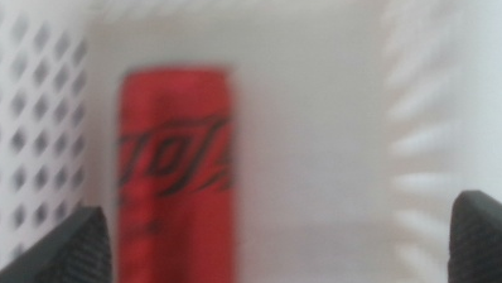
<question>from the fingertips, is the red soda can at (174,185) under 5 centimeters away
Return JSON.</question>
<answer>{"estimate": false}</answer>
